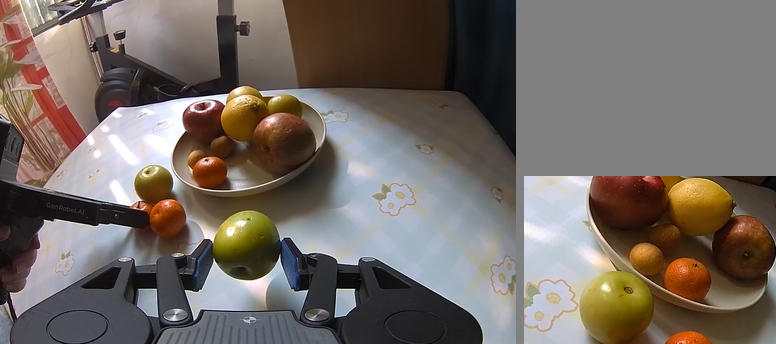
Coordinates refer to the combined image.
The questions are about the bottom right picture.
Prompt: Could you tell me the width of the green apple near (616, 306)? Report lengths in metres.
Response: 0.047 meters

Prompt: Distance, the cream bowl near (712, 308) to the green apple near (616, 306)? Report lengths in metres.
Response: 0.082 meters

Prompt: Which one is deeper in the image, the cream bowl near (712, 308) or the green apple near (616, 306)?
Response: The cream bowl

